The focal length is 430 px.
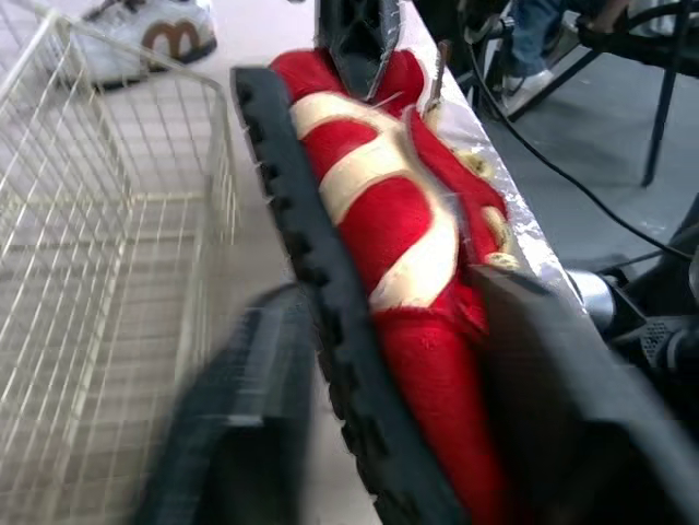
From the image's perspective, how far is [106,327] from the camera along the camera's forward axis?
0.241 meters

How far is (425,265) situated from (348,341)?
2.3 centimetres

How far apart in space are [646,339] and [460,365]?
313mm

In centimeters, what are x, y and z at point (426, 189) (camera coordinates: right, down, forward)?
(1.8, -1.8, 10.7)

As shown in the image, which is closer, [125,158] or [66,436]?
[66,436]

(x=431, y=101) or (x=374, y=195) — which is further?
(x=431, y=101)

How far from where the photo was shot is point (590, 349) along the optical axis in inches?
2.40

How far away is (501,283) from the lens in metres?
0.082

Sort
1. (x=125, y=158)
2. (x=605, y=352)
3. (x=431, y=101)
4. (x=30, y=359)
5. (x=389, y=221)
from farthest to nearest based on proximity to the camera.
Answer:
(x=125, y=158)
(x=30, y=359)
(x=431, y=101)
(x=389, y=221)
(x=605, y=352)

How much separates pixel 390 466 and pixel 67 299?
24.9 cm

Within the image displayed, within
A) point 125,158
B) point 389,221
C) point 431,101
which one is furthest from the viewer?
point 125,158

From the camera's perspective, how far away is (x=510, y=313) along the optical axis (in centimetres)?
7.5

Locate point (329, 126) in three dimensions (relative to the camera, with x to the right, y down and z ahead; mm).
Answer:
(-6, -36, 113)

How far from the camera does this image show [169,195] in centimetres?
30.3

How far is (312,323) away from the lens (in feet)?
0.290

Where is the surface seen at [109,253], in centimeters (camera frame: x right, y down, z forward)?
(-15.5, -0.6, 27.1)

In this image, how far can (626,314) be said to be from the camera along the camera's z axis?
34.9 cm

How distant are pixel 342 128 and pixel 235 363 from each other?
0.234 ft

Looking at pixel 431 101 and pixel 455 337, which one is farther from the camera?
pixel 431 101

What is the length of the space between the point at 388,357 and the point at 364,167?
0.154ft

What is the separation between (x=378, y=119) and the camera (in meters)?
0.119

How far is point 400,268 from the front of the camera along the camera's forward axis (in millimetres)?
90

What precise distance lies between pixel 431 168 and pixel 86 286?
235 mm
